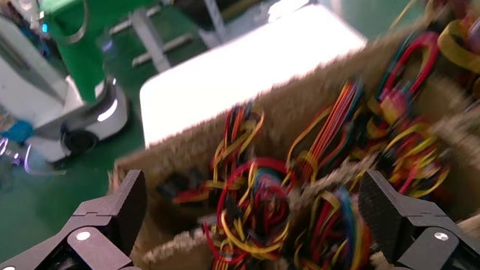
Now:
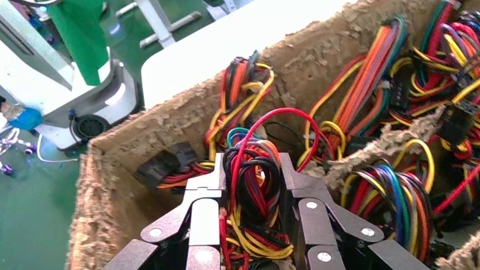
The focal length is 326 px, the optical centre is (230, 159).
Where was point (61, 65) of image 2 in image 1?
[55, 80]
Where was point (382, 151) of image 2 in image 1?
[340, 180]
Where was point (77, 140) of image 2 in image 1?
[67, 154]
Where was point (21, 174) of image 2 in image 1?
[6, 185]
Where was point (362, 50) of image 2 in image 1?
[330, 101]
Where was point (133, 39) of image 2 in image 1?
[125, 57]
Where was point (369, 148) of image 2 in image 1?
[331, 177]
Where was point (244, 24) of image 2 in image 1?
[236, 56]
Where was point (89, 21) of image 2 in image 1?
[90, 42]
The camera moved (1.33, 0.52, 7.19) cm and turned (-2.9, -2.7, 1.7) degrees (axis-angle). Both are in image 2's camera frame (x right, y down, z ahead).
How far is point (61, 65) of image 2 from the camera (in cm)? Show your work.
In image 1: (55, 80)
Lens distortion: small
Without the rotation = (55, 80) rotated by (2.9, 2.7, -1.7) degrees = (70, 69)
Shift in x = 70 − 61 = 9 px, too small to triangulate
Estimated depth ≈ 178.3 cm
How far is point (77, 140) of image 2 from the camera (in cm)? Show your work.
In image 1: (67, 154)
Lens distortion: small
Without the rotation = (67, 154) rotated by (2.9, 2.7, -1.7) degrees = (85, 142)
Shift in x = 85 − 77 = 8 px, too small to triangulate
Estimated depth ≈ 190.3 cm
